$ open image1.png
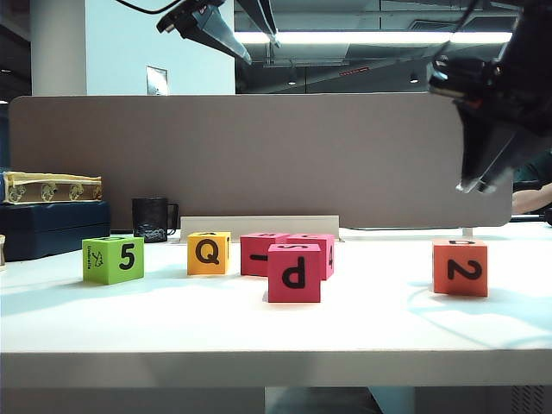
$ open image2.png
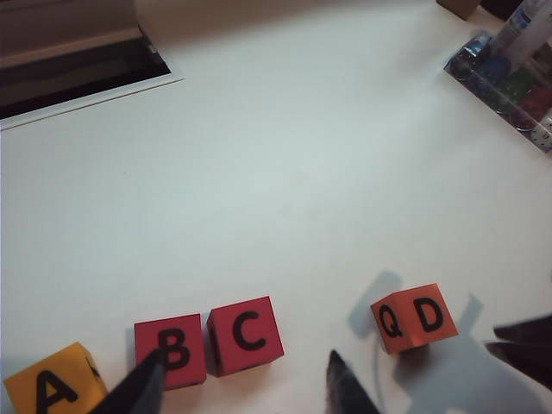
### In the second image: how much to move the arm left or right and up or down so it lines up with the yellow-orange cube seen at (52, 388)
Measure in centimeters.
15.3 cm left, then 16.4 cm down.

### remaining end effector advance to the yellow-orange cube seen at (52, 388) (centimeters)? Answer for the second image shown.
11.2 cm.

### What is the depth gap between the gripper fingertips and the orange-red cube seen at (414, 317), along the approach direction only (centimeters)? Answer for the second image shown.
20.5 cm.

